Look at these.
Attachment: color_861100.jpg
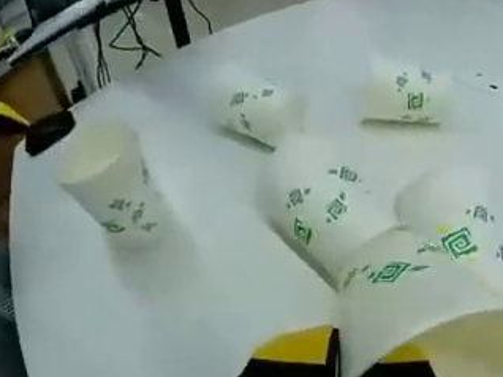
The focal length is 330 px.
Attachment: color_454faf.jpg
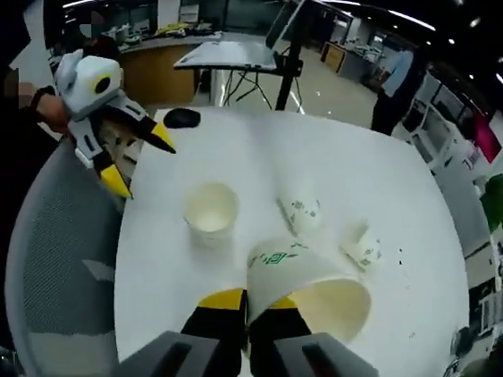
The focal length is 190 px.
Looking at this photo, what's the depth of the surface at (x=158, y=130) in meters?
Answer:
Roughly 0.236 metres.
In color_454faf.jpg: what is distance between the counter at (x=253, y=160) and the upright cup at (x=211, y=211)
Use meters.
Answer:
Roughly 0.211 metres.
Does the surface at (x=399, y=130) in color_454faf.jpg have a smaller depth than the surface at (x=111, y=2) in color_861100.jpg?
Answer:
No.
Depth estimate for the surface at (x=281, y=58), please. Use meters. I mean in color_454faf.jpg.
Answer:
Roughly 0.503 metres.
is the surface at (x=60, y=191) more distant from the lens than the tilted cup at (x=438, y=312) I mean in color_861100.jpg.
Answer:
Yes.
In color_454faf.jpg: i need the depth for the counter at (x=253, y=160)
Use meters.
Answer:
Roughly 0.414 metres.
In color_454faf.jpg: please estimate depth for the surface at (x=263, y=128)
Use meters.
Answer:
Roughly 0.487 metres.
